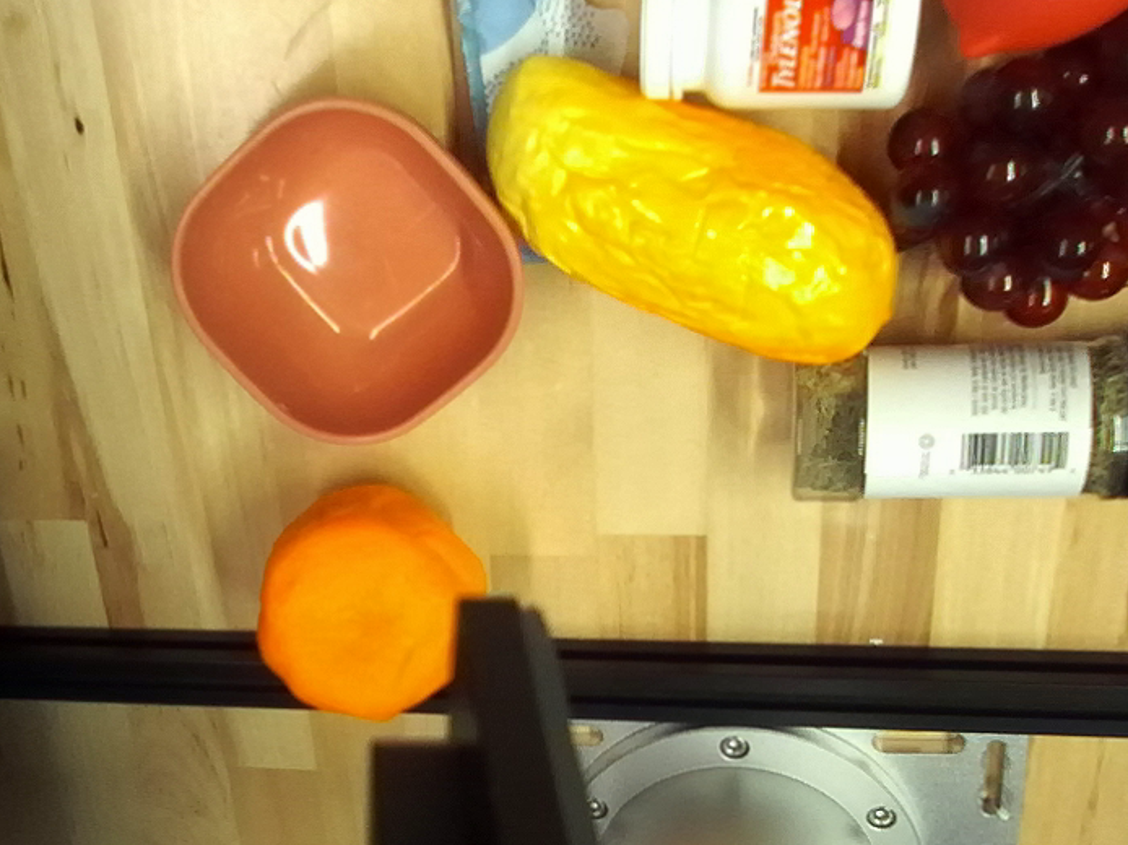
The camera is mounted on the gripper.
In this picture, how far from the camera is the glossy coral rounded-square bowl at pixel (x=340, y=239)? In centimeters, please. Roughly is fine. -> 51 cm
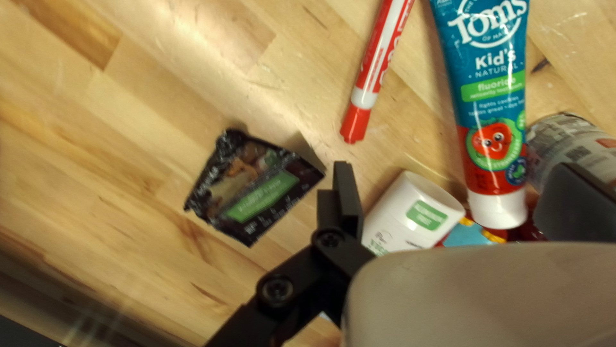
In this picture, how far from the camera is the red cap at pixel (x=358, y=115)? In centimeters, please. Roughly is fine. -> 23 cm
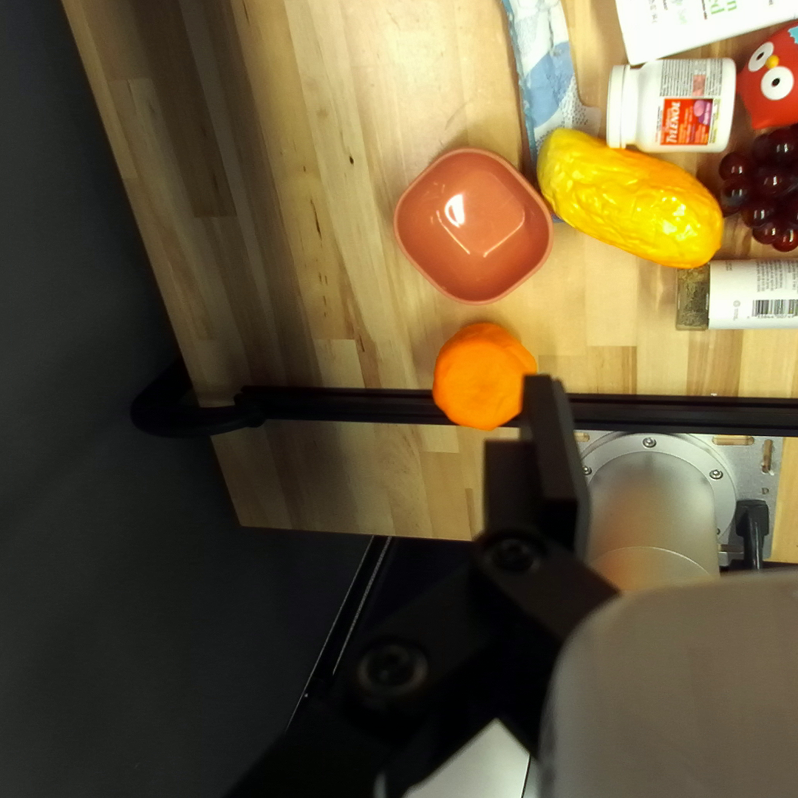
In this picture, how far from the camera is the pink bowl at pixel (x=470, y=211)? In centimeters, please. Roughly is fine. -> 51 cm
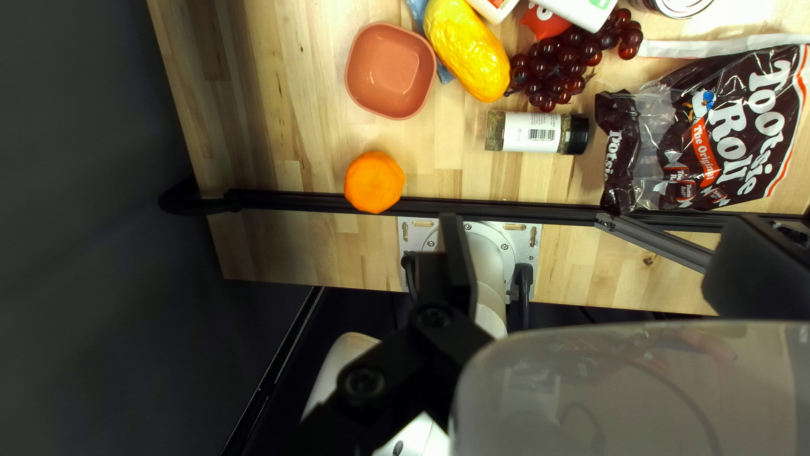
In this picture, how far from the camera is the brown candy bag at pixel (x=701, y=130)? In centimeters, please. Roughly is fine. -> 45 cm
